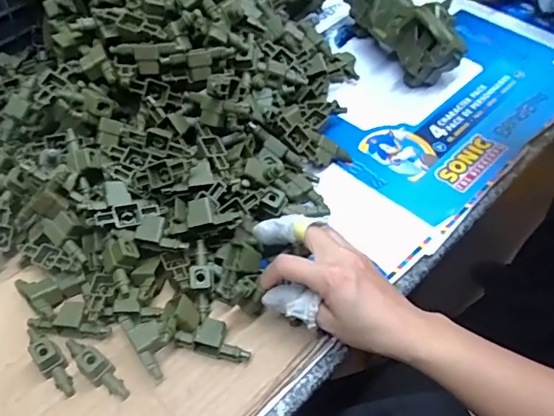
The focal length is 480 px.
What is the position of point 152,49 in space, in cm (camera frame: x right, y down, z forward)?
(-11.3, -13.8, 44.7)

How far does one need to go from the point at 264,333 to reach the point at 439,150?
292 millimetres

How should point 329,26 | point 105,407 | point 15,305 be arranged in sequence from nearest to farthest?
point 105,407 < point 15,305 < point 329,26

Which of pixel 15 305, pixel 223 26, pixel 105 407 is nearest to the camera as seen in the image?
pixel 105 407

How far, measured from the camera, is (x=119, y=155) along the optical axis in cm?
43.9

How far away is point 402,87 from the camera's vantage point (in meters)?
0.614

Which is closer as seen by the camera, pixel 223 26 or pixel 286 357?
pixel 286 357

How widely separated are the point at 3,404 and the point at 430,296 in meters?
1.523

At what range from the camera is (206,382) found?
0.355m

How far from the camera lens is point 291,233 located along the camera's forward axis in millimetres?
372

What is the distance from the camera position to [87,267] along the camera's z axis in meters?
0.403

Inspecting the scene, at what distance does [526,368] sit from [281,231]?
0.195m

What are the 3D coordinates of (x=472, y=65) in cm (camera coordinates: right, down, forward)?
(22.9, -16.4, 62.5)

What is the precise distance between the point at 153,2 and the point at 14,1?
0.193m

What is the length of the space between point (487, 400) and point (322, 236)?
0.525 feet

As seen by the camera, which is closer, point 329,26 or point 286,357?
point 286,357

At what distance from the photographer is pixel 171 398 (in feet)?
1.140

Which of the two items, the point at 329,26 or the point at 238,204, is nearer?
the point at 238,204

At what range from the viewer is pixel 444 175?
51.9cm

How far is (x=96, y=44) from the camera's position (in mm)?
468

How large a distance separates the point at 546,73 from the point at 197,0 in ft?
1.415

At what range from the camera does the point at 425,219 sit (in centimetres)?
47.8

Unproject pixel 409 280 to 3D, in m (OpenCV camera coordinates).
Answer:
(0.118, 0.068, 0.437)
